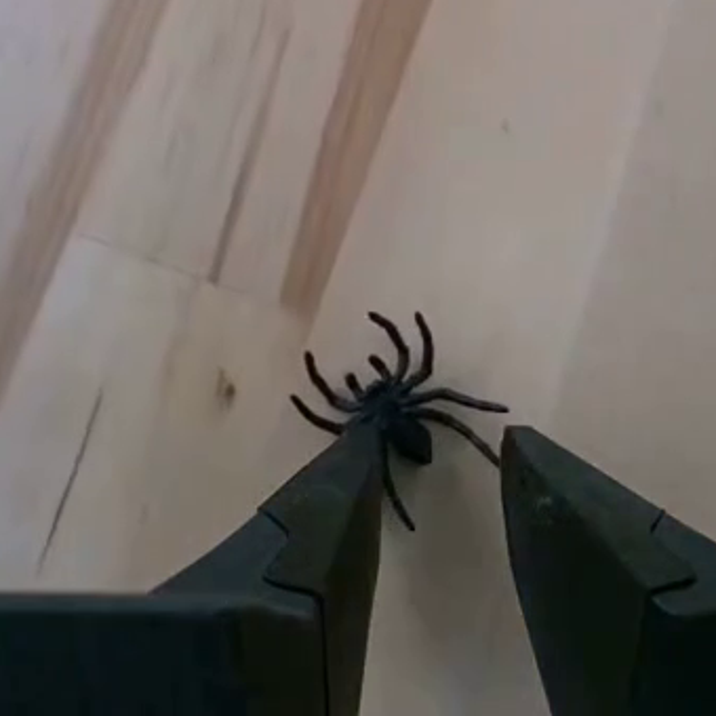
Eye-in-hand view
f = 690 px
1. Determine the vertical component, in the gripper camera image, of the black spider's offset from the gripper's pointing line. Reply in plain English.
According to the wrist camera, the black spider sits relative to the claw's center line at 0.8 cm up.
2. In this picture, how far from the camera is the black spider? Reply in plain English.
Relative to the camera, the black spider sits at a depth of 11.2 cm.
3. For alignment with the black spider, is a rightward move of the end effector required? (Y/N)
N
